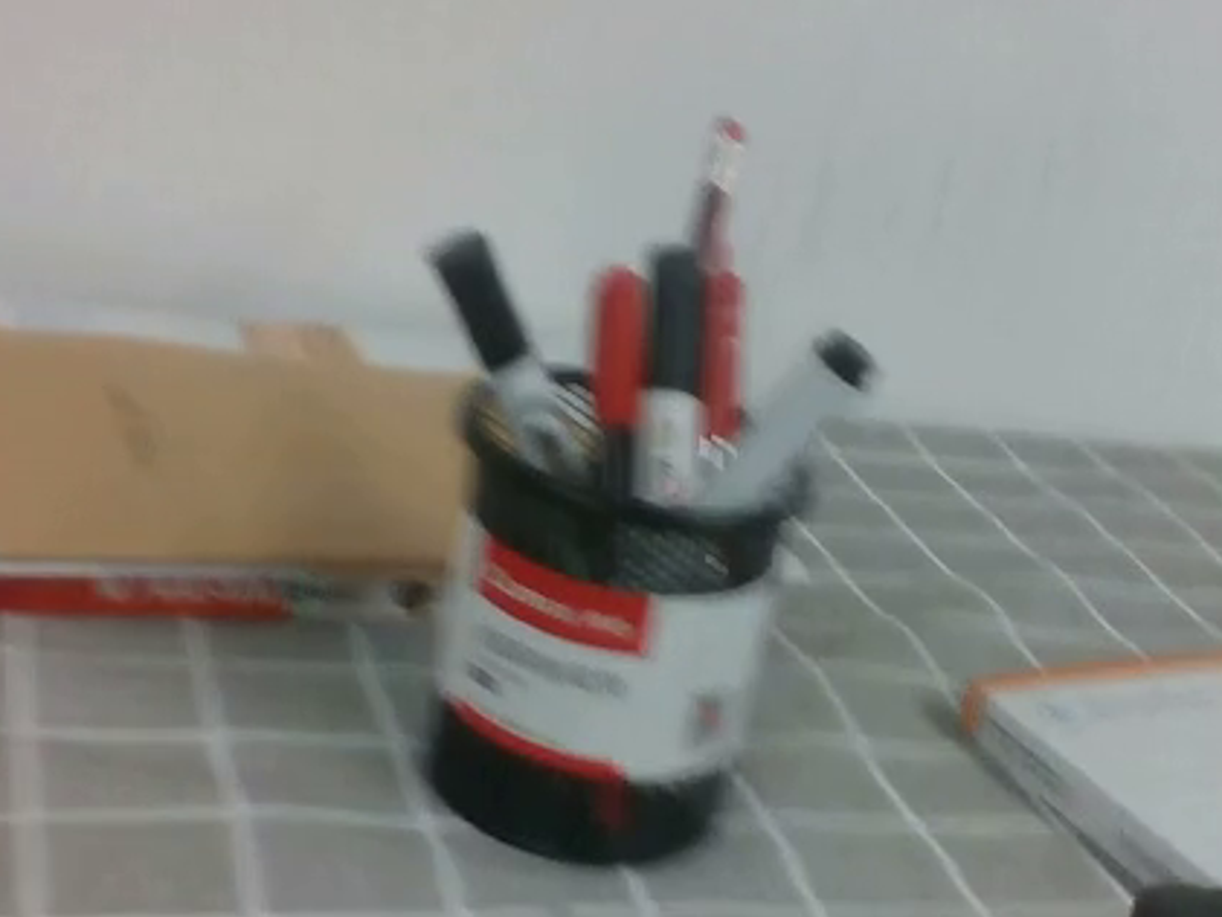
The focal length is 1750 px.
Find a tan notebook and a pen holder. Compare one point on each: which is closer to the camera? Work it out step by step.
Tan notebook: at (105, 448), depth ~ 54.0 cm
Pen holder: at (602, 622), depth ~ 41.5 cm
Comparison: 41.5 < 54.0
Closer: pen holder
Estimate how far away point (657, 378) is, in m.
0.439
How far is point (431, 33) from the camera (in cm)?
67.2
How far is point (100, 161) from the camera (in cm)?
66.7
